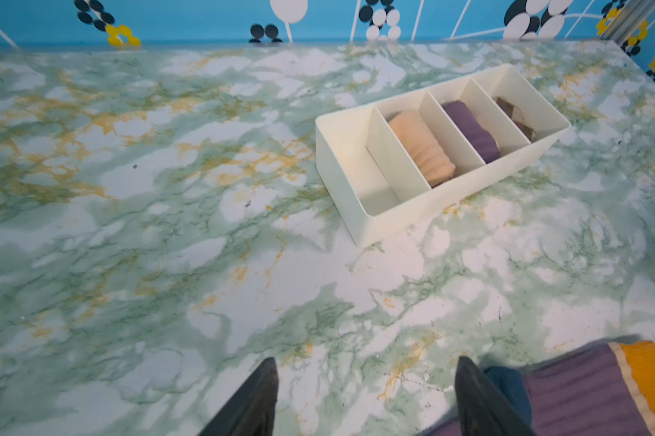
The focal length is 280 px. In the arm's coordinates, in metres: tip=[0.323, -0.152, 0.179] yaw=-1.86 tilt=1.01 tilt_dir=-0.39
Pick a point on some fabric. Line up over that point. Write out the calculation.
Fabric: at (478, 135)
Where the gripper would land: (330, 382)
Offset right in the image ≈ 0.152 m
Offset up in the image ≈ 0.230 m
Image right, in the arm's axes = (cos(yaw), sin(yaw)) = (cos(-1.86), sin(-1.86)) = (-0.285, -0.958)
Image up, in the arm's axes = (-sin(yaw), cos(yaw)) = (0.958, -0.285)
Move = offset right * image right + offset up * image up = 0.152 * (-0.285, -0.958) + 0.230 * (0.958, -0.285) = (0.177, -0.211) m
Goal = tip + move = (0.323, -0.152) + (0.177, -0.211) = (0.500, -0.363) m
Distance to move = sqrt(0.177^2 + (-0.211)^2) = 0.275 m
Lined up before moving (within 0.02 m)? 0.275 >= 0.02, so no
